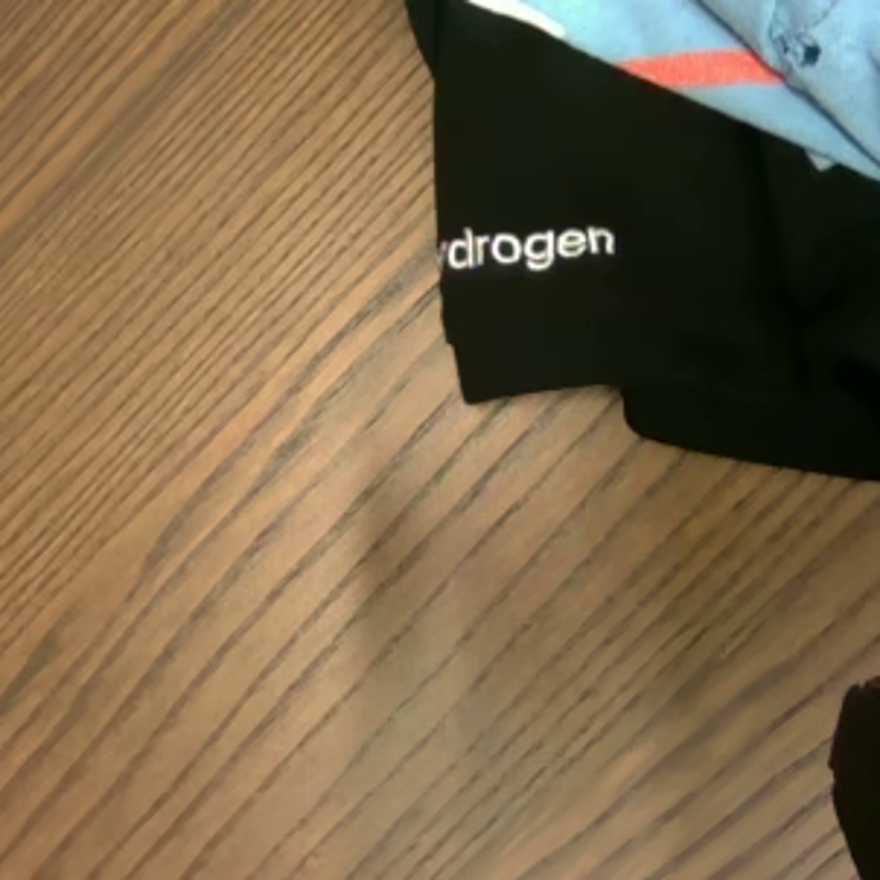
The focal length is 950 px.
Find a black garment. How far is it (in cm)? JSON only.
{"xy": [712, 278], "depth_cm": 21.4}
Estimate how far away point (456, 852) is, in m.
0.23
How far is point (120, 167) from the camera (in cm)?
25.4
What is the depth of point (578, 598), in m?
0.23
